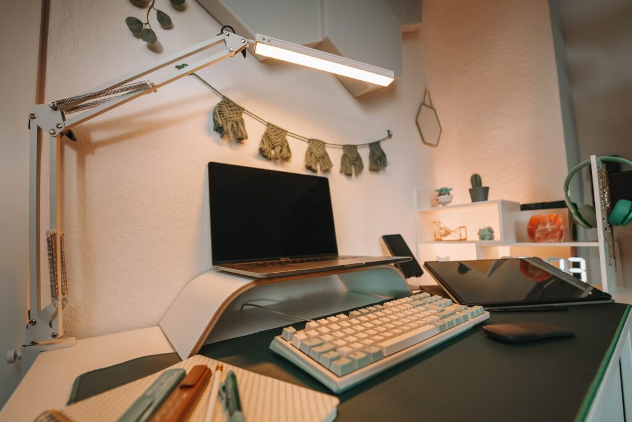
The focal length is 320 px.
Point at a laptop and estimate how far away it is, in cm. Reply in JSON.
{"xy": [274, 223], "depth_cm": 63.2}
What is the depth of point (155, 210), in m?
0.55
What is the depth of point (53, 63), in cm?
48.6
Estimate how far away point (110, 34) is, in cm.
53.4
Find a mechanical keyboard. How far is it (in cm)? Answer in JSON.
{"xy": [374, 339], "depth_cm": 35.0}
